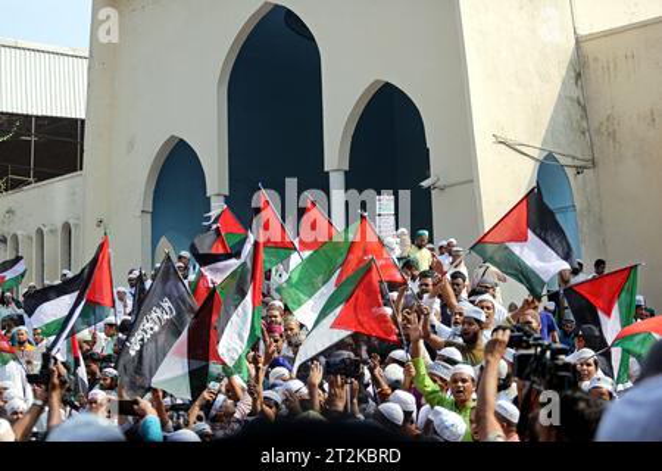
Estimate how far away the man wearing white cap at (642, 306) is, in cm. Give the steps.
Edge pixels: (636, 295), (644, 319)
Real size ≈ 24.6 cm
Size in pixels = √((644 − 636)² + (319 − 295)²) = 25 px
Focal length ≈ 1120 px
Depth = focal length × real size / size in pixels = 1120 × 24.6 / 25 = 1102.1 cm
